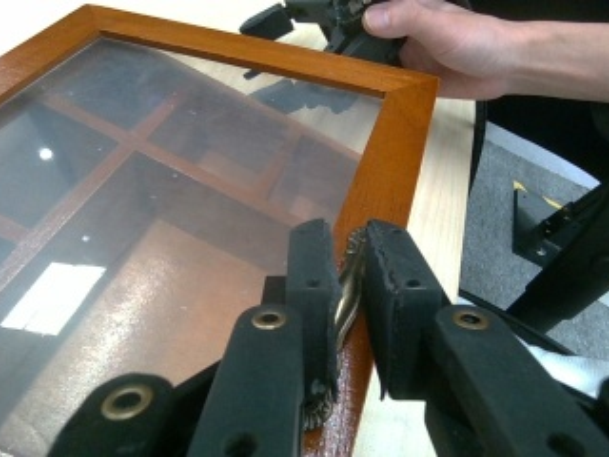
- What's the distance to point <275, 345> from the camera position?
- I'd say 66 mm.
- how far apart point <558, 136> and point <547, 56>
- 1300 mm or so.
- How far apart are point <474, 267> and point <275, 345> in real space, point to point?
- Just about 1406 mm.
